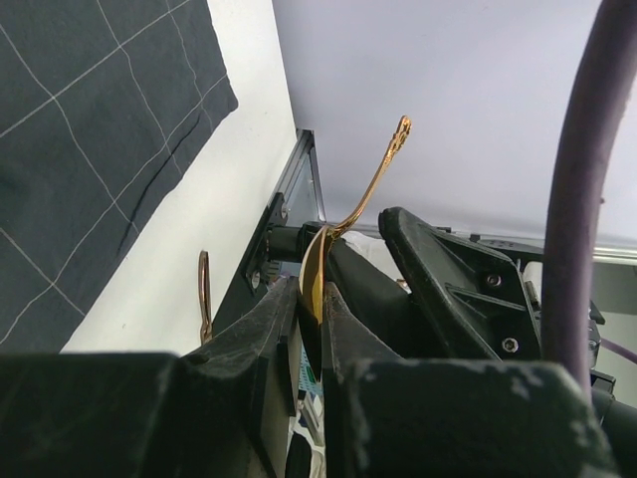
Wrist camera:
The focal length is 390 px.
- How far from the camera would you say pixel <264, 177> is?
A. 13.5 cm
B. 65.2 cm
C. 143.5 cm
D. 29.7 cm
- B
- Hey, which is nearer the camera, pixel <209, 143> or pixel <255, 288>?
A. pixel <255, 288>
B. pixel <209, 143>
- B
- Find the distance between pixel <25, 141> and the camera.
A. 80.1 cm
B. 44.7 cm
C. 24.9 cm
D. 13.9 cm
- C
- How far does pixel <204, 174> lie from the point of view of this shot?
A. 142.2 cm
B. 47.0 cm
C. 81.8 cm
D. 247.2 cm
- B
